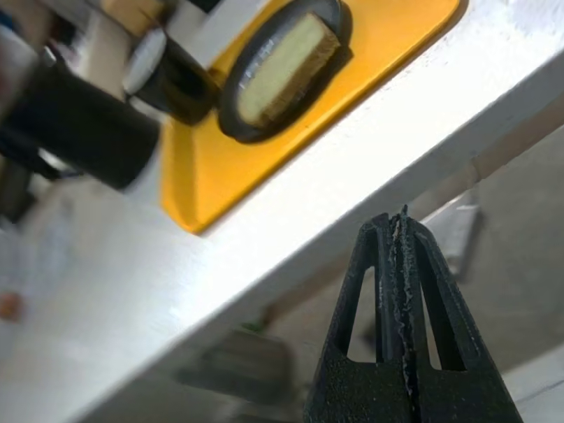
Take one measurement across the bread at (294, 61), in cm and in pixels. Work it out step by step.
True span ≈ 13.1 cm
Edges: (244, 122), (325, 26)
Span in pixels = √((325 − 244)² + (122 − 26)²) = 126 px
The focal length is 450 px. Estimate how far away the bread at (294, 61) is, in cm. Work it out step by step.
Distance = focal length × true span / span in pixels = 450 × 13.1 / 126 = 46.8 cm
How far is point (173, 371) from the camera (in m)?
0.514
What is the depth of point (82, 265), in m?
0.717
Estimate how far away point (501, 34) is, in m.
0.350
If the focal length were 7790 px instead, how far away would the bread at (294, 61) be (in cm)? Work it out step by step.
Distance = focal length × true span / span in pixels = 7790 × 13.1 / 126 = 809.9 cm
